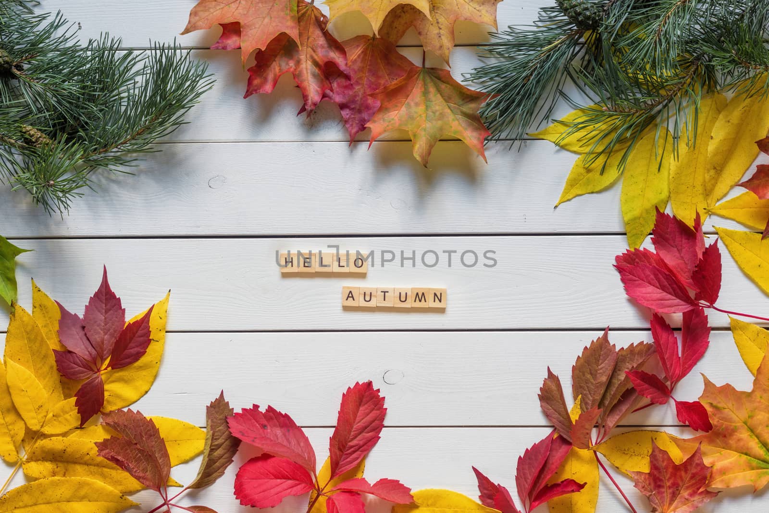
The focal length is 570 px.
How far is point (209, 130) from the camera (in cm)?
62.9
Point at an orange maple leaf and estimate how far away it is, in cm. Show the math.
Position in the image: (430, 111)
Opposite edges: (371, 95), (481, 121)
Size in the image = sqrt((481 - 371)^2 + (121 - 95)^2) = 113 px
Real size: about 12.0 cm
Depth = focal length * real size / size in the image = 570 * 12.0 / 113 = 60.5 cm
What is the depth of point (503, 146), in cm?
62.6
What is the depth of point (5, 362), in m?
0.609
